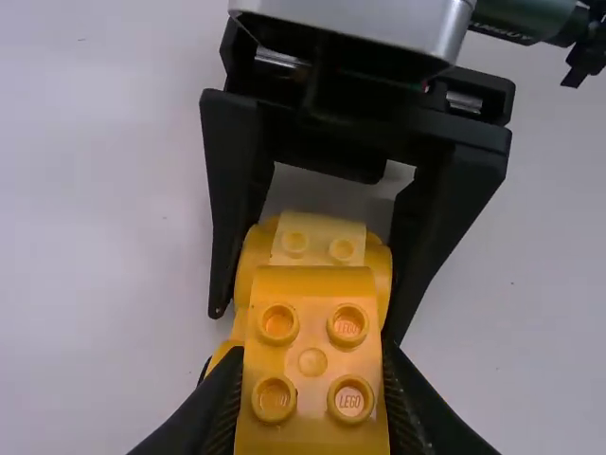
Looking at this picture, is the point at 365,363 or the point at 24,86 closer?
the point at 365,363

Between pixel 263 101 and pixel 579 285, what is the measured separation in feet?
0.539

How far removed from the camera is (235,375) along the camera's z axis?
0.076m

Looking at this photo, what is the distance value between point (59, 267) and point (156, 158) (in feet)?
0.231

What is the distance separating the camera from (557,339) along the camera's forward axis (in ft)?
0.514

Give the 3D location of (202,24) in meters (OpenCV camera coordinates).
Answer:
(-0.078, -0.148, 0.263)

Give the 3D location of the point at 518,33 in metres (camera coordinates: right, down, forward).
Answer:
(0.054, -0.051, 0.095)

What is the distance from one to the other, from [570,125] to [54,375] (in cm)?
30.1

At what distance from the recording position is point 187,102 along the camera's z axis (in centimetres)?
21.9

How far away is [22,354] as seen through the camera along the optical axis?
0.458 feet

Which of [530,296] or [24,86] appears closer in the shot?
[530,296]

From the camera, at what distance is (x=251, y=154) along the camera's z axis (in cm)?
11.9

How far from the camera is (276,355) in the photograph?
8.4 cm

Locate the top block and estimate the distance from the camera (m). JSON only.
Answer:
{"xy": [312, 365], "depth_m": 0.084}

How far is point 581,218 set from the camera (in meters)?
0.192

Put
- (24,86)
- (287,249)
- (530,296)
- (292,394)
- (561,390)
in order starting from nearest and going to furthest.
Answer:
1. (292,394)
2. (287,249)
3. (561,390)
4. (530,296)
5. (24,86)

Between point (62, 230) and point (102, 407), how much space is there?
83 millimetres

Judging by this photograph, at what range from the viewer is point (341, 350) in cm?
8.5
